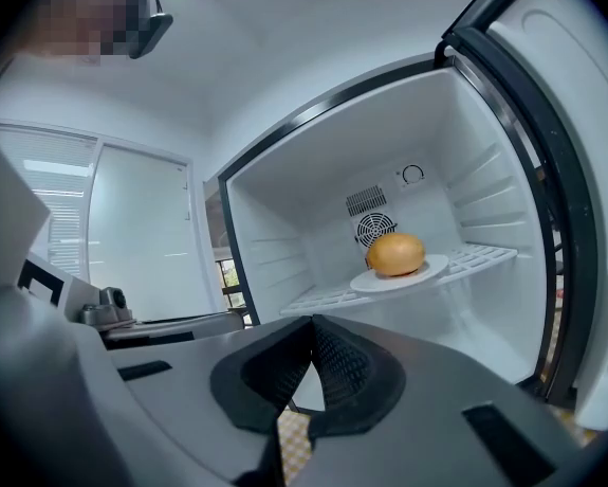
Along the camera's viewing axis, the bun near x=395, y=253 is twenty centimetres out.
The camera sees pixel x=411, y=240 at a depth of nineteen centimetres.
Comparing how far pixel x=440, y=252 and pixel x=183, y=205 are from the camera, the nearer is pixel x=440, y=252.
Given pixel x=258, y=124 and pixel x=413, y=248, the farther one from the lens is pixel x=258, y=124.
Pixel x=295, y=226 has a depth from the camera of thirty-nine centimetres.
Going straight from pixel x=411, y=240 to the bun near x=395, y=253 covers three centimetres.
